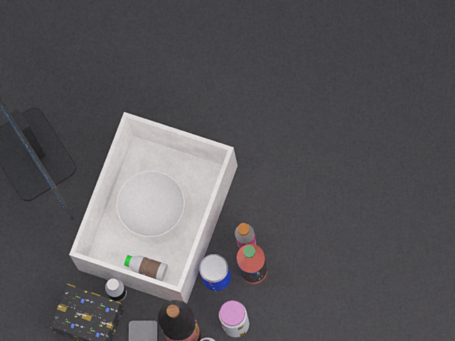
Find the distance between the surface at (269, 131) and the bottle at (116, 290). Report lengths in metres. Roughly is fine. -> 0.6 m
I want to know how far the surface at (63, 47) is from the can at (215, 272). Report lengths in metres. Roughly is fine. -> 0.8 m
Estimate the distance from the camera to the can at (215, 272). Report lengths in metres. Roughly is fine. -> 5.1 m
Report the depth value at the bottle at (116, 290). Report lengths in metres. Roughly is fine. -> 5.2 m
